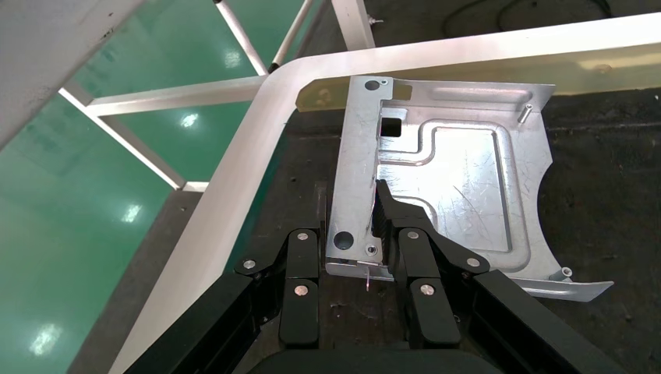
**Estimate the distance from the camera to the surface at [574, 91]. Use centimeters. Format: JSON**
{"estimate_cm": 23.2}

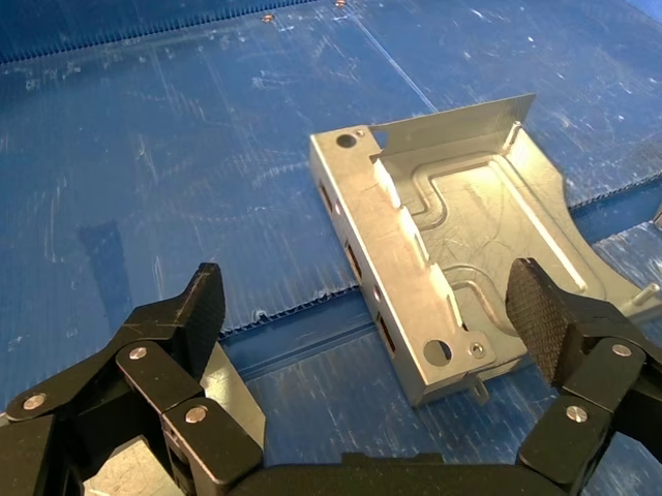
**Estimate the distance from the camera to the surface at [138, 87]. Use centimeters. Format: JSON**
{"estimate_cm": 25.3}

